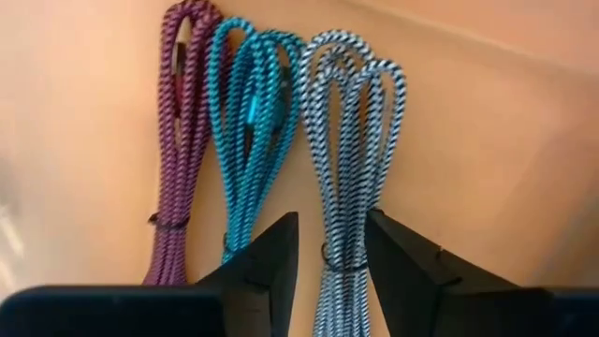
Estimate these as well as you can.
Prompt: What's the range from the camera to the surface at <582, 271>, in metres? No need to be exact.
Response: 0.13 metres

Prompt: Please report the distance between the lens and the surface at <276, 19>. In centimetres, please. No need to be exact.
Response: 11 centimetres

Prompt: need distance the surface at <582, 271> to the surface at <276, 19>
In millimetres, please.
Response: 165 millimetres

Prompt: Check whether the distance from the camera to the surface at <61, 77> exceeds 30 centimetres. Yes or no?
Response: No

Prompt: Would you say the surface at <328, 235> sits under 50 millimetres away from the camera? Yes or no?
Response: No

